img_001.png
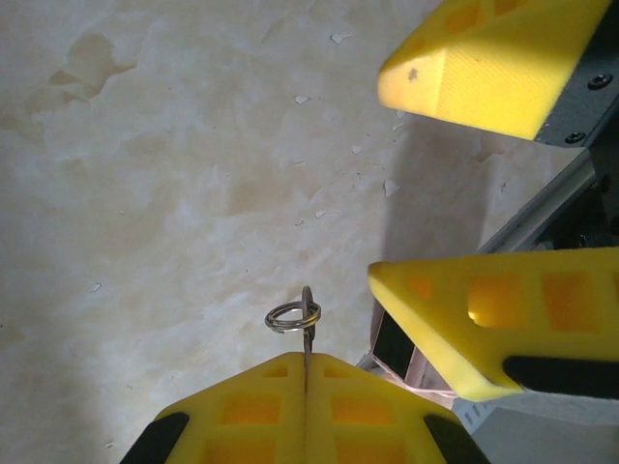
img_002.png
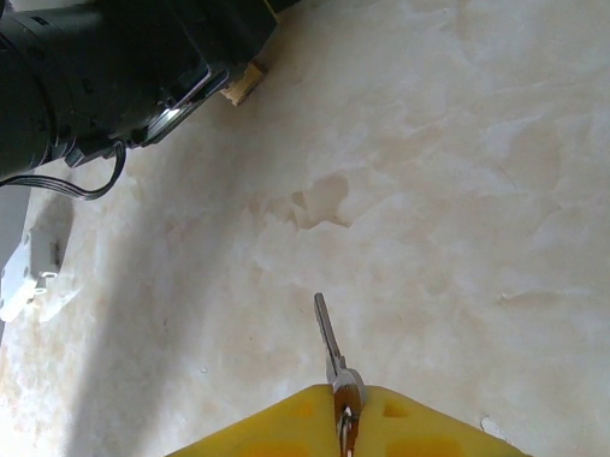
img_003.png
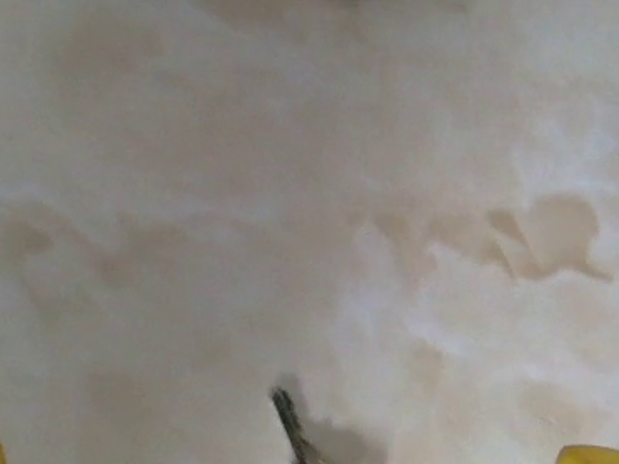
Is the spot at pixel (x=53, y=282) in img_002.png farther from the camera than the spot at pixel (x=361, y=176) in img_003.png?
yes
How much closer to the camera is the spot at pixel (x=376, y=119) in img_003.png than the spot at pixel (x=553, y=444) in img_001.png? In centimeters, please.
23.8 cm
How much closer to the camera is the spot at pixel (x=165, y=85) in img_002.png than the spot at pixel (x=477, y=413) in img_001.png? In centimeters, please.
15.5 cm
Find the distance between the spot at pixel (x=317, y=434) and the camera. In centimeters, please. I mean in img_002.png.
7.2 cm
